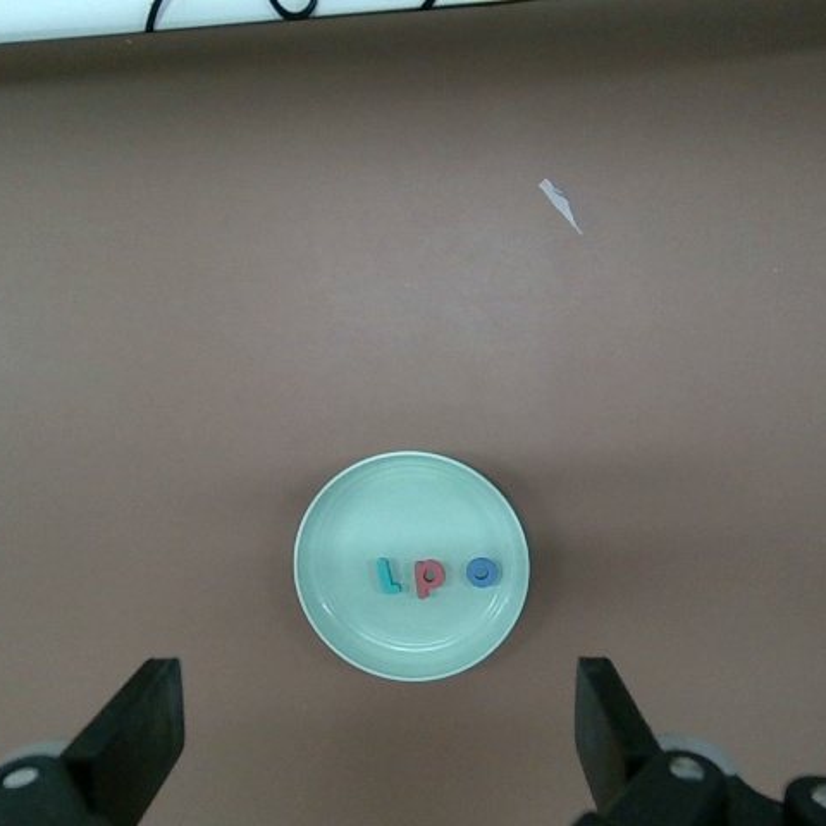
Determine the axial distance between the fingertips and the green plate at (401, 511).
406 millimetres.
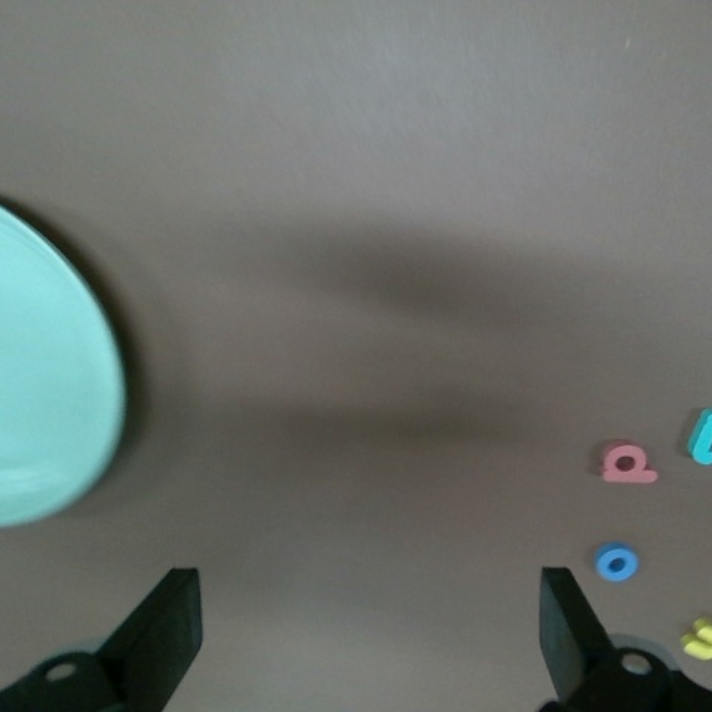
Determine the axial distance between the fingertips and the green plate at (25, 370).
166 millimetres.
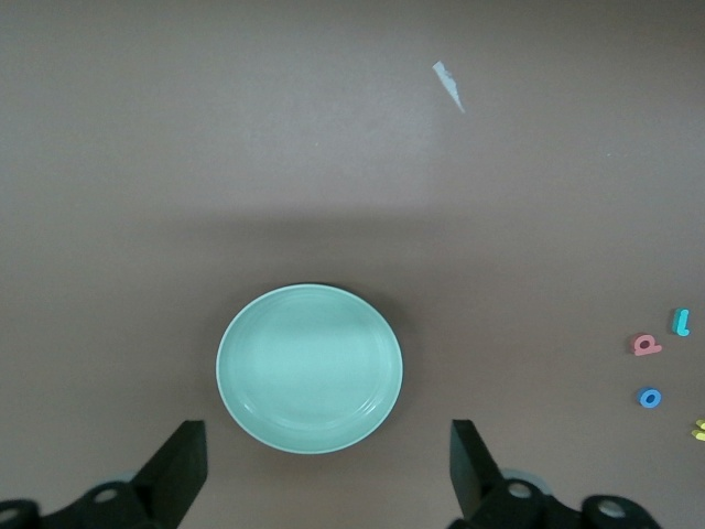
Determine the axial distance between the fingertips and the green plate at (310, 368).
305 millimetres.
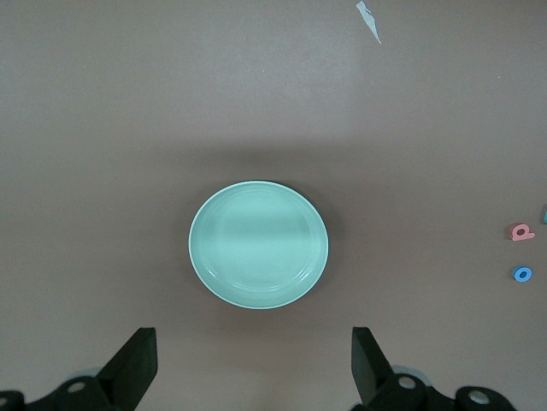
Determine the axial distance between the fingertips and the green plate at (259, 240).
323 millimetres.
